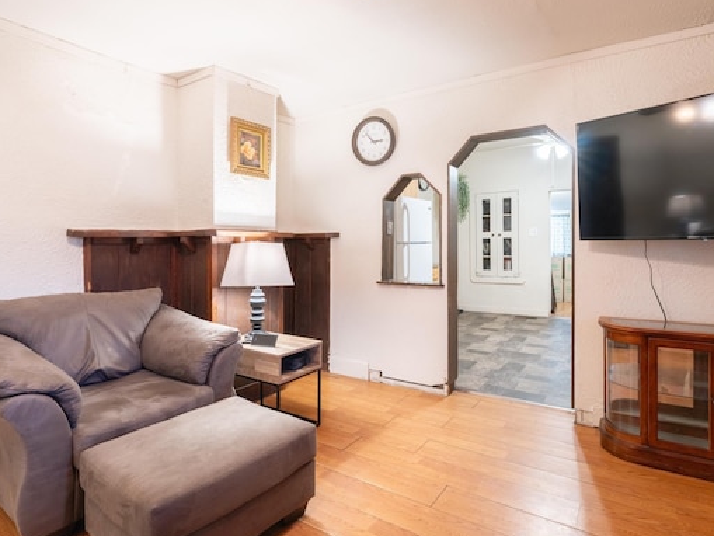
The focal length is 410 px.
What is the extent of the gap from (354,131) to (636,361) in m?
2.71

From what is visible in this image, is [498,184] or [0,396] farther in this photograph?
[498,184]

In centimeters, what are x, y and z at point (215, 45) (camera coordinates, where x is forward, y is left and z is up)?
(257, 90, 143)

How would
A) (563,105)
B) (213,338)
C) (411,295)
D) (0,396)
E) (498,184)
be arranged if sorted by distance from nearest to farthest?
(0,396) → (213,338) → (563,105) → (411,295) → (498,184)

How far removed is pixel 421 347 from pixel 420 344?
25mm

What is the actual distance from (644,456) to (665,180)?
150 cm

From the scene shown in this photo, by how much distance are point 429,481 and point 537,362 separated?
95.1 inches

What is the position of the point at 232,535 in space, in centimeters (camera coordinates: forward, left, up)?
(151, 44, -95)

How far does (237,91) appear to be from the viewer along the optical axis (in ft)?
9.97

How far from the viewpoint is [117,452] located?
1542mm

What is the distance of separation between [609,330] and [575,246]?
0.63 metres

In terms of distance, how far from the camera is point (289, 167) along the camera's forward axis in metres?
3.98

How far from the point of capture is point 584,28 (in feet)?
7.46

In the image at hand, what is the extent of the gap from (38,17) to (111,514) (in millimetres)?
2538

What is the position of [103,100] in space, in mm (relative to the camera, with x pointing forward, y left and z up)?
(2725, 1697, 1128)

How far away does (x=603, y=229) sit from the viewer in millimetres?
2401

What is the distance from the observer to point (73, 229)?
2602 mm

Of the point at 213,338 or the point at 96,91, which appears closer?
the point at 213,338

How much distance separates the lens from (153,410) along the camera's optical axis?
1.89m

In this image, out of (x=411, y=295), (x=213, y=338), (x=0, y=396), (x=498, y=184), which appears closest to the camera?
(x=0, y=396)

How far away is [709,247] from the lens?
89.9 inches

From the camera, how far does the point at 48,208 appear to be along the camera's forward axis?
2513 mm

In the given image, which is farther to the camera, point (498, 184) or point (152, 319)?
point (498, 184)
